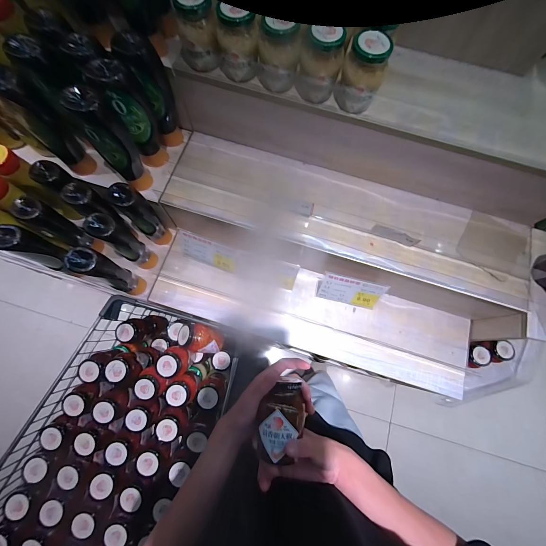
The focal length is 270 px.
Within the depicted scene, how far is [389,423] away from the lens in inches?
54.68

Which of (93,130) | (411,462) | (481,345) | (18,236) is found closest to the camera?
(93,130)

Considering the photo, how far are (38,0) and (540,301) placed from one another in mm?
1092

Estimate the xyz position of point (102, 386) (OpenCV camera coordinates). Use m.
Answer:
(-0.437, 0.291, 0.684)

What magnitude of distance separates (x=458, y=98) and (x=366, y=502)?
70.0 centimetres

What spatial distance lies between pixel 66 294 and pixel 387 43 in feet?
6.426

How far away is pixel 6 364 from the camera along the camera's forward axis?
1.663m

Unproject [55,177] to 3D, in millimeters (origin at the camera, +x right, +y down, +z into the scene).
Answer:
(-440, -192, 538)

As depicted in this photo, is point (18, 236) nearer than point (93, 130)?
No

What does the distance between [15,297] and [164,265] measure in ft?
5.201

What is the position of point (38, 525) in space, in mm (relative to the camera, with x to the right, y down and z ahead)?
(-516, 555, 586)

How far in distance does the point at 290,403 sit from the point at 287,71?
0.524 meters

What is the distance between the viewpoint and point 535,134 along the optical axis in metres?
0.492

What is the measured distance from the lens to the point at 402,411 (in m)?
1.398

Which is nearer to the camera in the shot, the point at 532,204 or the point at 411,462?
the point at 532,204

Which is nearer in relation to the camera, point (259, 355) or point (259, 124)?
point (259, 124)

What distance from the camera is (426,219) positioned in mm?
594

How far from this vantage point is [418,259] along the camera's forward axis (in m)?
0.573

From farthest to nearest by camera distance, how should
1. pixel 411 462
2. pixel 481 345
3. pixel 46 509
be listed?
pixel 411 462 → pixel 481 345 → pixel 46 509

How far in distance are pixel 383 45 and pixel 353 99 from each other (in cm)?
7.7

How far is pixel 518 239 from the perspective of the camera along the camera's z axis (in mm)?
588

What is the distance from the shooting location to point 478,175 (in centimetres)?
53.2

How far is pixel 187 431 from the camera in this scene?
0.645 metres
